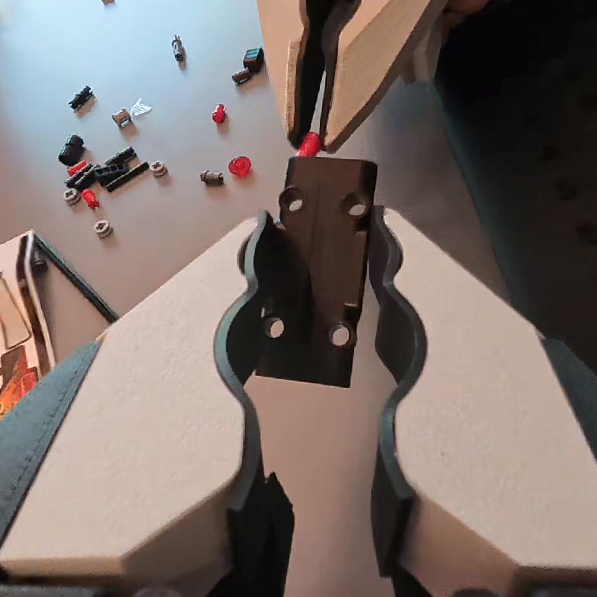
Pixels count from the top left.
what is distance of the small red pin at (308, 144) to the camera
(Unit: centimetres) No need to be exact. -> 16cm
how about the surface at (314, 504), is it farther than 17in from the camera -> no
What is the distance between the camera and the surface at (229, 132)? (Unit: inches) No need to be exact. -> 12in
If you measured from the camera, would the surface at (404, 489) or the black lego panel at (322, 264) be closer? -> the surface at (404, 489)
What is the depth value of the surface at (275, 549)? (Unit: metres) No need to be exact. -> 0.18m
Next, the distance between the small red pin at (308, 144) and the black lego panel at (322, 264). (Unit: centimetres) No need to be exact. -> 3cm
